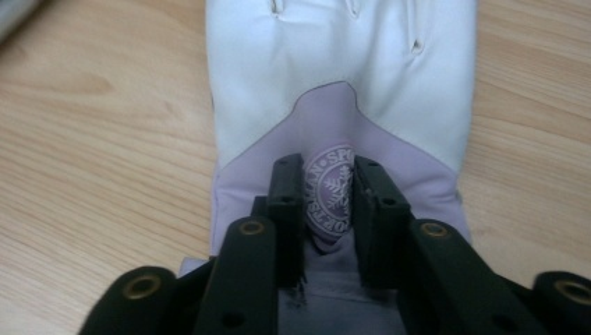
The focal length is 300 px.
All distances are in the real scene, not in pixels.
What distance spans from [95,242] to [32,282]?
0.083 ft

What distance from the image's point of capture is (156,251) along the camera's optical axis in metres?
0.119

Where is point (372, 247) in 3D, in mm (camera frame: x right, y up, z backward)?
(20, -21, -77)

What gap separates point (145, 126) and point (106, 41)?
5.6cm

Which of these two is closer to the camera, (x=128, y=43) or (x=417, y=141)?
(x=417, y=141)

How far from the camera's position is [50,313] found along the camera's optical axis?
0.366 ft

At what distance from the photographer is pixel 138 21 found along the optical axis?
15.9cm

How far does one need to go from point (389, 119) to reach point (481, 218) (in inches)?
2.23

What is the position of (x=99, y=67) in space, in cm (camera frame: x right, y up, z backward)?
(-9.7, 4.9, -14.9)

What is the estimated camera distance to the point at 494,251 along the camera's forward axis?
0.394 feet

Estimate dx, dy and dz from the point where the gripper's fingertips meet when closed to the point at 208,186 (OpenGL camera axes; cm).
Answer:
(-4.5, -0.1, -1.3)

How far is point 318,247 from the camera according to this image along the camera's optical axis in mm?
94

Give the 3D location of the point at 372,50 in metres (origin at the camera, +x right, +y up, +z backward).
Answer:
(0.030, 0.045, -0.118)

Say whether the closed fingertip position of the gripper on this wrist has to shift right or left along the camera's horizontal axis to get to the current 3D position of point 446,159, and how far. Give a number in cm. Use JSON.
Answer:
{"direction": "right", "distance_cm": 4.8}

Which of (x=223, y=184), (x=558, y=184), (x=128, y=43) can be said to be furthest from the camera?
(x=128, y=43)

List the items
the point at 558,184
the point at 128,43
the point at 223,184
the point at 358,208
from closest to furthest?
the point at 358,208 → the point at 223,184 → the point at 558,184 → the point at 128,43

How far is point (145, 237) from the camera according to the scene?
0.121 meters

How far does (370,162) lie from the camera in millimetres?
97

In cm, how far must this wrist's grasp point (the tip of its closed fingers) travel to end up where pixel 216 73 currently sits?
5.9

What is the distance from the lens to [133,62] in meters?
0.150

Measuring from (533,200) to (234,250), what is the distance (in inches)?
5.14

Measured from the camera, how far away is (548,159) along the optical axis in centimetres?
13.4

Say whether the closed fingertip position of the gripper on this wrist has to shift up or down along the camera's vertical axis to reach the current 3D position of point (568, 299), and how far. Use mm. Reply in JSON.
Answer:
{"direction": "down", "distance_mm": 17}

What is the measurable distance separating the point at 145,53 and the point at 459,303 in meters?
0.165

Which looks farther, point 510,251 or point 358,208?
point 510,251

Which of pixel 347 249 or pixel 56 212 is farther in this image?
pixel 56 212

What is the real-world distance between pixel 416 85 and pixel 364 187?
0.193ft
